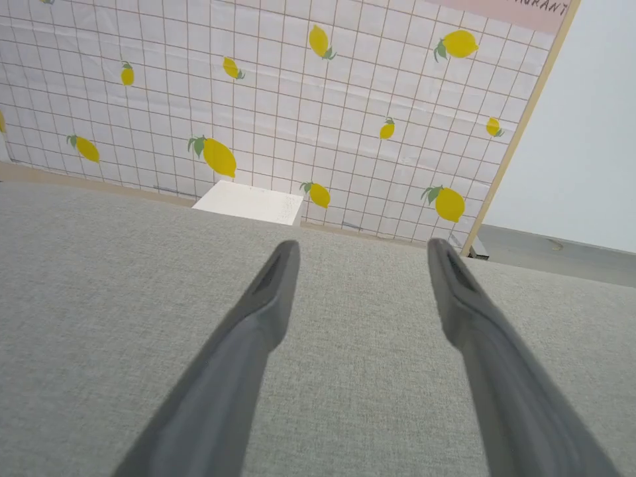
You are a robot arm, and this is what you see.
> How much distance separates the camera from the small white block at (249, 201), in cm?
81.5 centimeters, roughly.
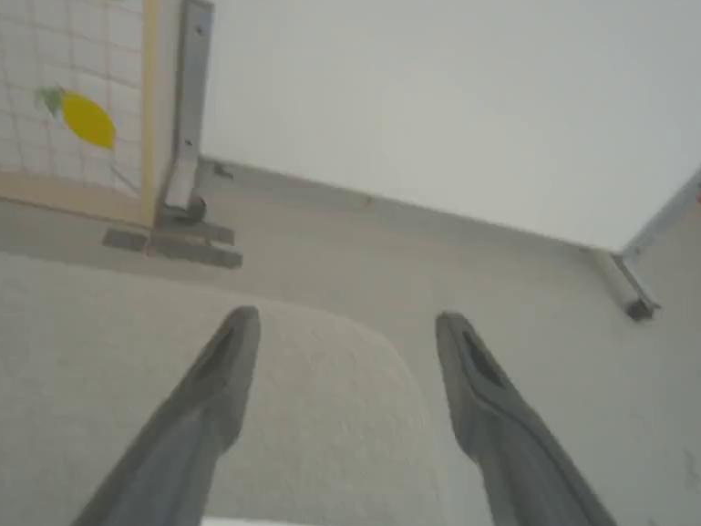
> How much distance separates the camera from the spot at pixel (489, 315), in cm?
100.2 centimeters, roughly.
